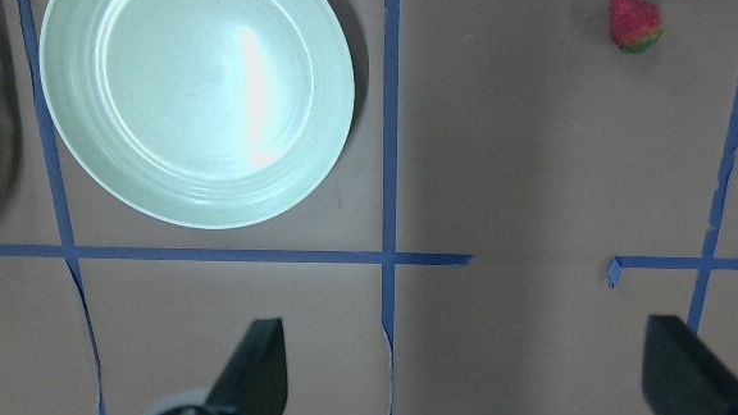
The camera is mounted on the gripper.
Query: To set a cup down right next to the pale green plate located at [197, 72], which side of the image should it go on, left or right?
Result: Left
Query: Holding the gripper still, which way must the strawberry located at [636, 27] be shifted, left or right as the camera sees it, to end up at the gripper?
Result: Left
